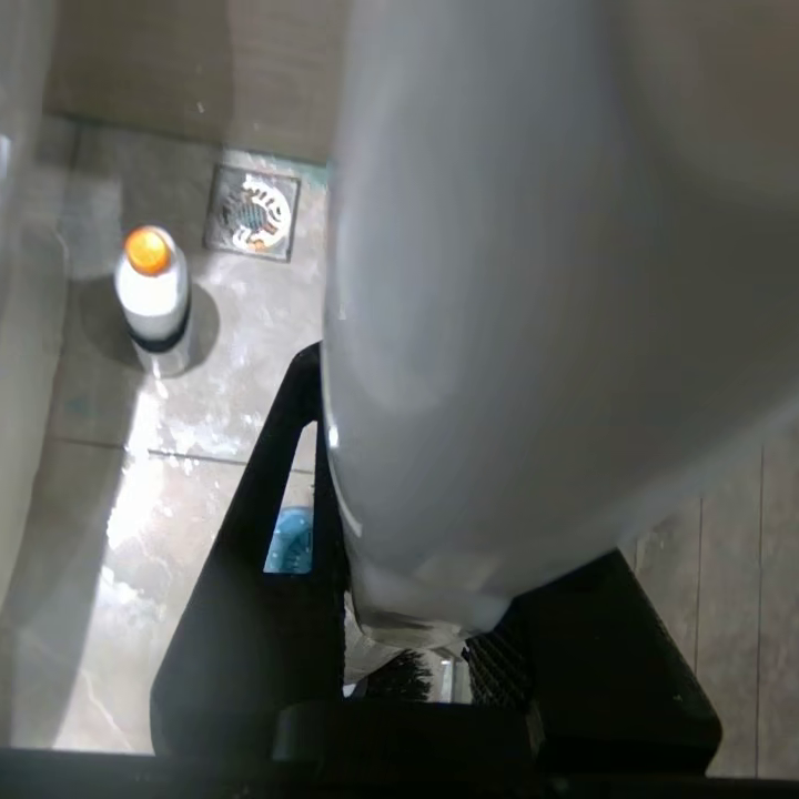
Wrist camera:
If this image were split down the middle into two tiles, which tile would lack the floor drain, right or left? right
To get the white bottle at pixel (151, 273) sharp after focusing on the floor drain, would the focus have to move farther out? no
